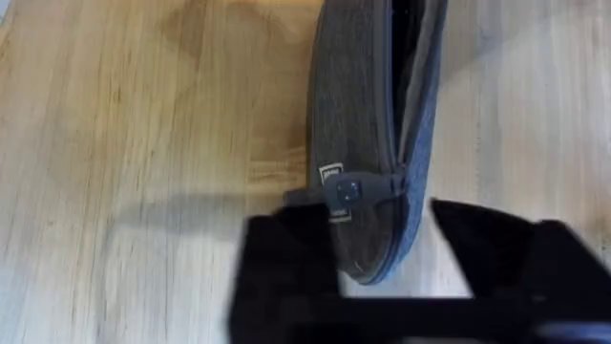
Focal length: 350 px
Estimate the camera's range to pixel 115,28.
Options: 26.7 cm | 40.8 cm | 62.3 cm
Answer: 26.7 cm
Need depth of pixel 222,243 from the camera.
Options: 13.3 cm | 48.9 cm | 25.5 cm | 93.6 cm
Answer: 25.5 cm
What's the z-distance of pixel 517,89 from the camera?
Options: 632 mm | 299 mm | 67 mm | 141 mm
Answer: 299 mm
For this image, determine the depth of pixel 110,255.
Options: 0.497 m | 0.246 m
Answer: 0.246 m
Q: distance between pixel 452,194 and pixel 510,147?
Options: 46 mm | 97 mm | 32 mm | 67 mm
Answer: 67 mm
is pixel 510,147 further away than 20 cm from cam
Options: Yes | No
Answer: Yes
